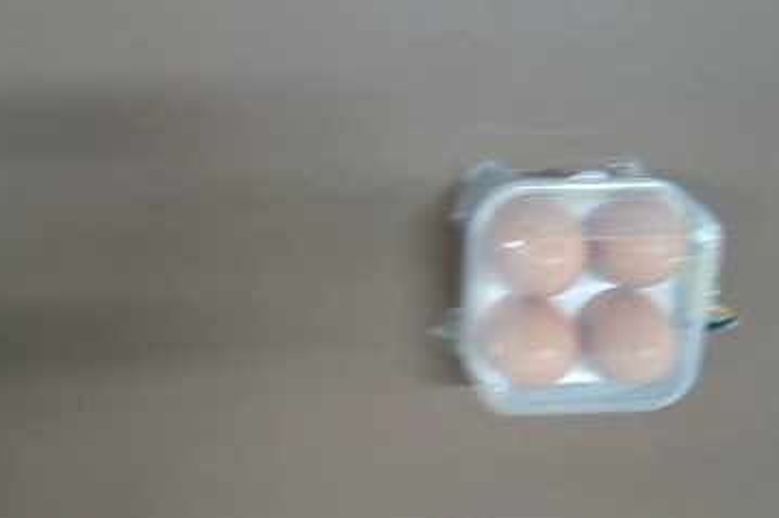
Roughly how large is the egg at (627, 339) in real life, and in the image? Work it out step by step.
Actual size ~ 4.5 cm
Opposite edges: (589, 301), (664, 376)
Size in pixels = sqrt((664 - 589)**2 + (376 - 301)**2) = 106 px
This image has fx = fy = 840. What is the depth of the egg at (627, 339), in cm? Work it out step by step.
Depth = focal length * actual size / size in pixels = 840 * 4.5 / 106 = 35.7 cm
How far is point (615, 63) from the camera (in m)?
0.385
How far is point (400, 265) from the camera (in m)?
0.404
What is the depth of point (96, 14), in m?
0.360
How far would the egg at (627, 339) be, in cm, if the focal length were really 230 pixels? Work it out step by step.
Depth = focal length * actual size / size in pixels = 230 * 4.5 / 106 = 9.8 cm
